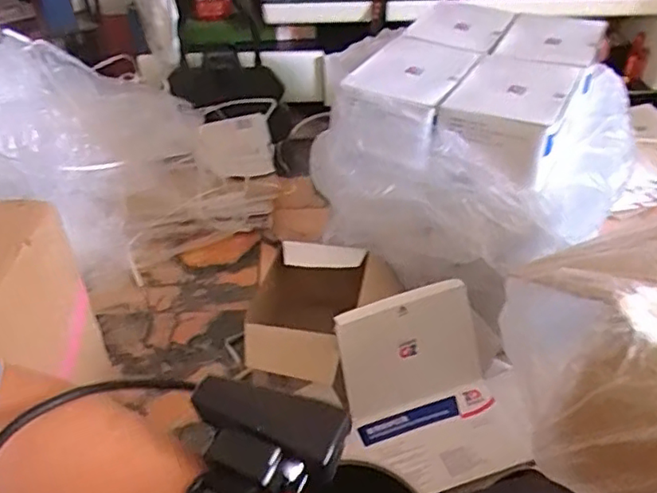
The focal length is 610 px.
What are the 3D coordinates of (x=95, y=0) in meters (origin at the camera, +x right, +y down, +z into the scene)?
(-0.798, -0.841, 2.080)

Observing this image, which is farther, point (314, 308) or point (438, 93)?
point (314, 308)

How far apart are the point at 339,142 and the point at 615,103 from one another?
573mm

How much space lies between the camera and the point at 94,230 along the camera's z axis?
1.421 m

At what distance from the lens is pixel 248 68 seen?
178.8 centimetres

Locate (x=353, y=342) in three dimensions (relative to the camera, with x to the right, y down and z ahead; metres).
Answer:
(0.044, 0.165, 1.042)

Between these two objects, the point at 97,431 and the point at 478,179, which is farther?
the point at 478,179

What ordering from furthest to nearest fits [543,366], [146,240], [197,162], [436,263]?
[197,162] > [146,240] > [436,263] > [543,366]

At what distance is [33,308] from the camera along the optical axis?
27.97 inches

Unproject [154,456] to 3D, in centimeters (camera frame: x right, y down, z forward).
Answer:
(-7.6, 9.2, 26.6)

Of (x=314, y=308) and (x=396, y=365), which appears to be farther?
(x=314, y=308)

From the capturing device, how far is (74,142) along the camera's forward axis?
55.03 inches

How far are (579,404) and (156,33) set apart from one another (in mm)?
1556

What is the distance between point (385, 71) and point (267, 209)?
0.542m

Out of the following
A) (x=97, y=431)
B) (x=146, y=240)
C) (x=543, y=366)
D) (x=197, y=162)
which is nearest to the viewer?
(x=97, y=431)

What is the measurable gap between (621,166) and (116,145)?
3.576 ft

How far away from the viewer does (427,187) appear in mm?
1071

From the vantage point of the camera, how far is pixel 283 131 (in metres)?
1.858

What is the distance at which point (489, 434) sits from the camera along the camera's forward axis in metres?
1.017

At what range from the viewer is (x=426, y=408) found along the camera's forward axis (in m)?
1.065

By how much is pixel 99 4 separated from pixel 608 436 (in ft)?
6.681

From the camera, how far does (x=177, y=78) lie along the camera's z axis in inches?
66.06

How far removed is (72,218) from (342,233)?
63.9 centimetres
